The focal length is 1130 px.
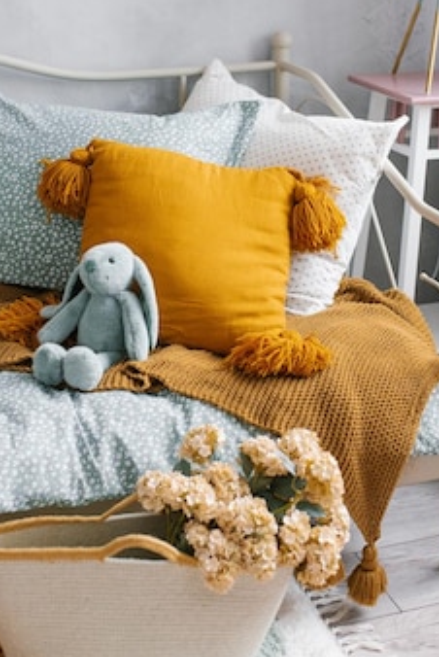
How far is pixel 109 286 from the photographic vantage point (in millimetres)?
1789

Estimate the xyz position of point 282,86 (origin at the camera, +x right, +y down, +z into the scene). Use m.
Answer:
(0.14, -0.54, 2.48)

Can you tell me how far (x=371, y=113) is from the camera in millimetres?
2485

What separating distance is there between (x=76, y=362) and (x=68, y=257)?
38 centimetres

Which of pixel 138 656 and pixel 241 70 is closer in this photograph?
pixel 138 656

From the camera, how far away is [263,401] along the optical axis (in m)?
1.73

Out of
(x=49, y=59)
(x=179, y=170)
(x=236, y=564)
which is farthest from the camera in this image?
(x=49, y=59)

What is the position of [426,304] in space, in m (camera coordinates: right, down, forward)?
(0.50, -0.06, 2.73)

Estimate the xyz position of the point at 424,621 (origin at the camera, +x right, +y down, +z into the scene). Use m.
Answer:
(0.34, 0.48, 1.93)

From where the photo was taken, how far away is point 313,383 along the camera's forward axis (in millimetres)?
1759

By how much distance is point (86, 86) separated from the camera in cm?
239

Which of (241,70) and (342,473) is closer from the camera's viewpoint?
(342,473)

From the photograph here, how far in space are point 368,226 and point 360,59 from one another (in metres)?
0.39

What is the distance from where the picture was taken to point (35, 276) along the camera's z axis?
6.85ft

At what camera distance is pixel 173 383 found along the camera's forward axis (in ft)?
5.72

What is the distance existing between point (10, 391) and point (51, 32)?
92 centimetres

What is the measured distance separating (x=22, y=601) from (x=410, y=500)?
38.7 inches

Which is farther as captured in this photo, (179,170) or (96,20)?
(96,20)

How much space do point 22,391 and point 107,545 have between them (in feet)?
1.16

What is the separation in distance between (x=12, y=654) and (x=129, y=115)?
1.04m

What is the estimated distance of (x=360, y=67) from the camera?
2.57 meters

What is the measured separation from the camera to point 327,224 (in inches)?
76.7

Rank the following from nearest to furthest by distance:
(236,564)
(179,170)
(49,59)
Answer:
(236,564)
(179,170)
(49,59)
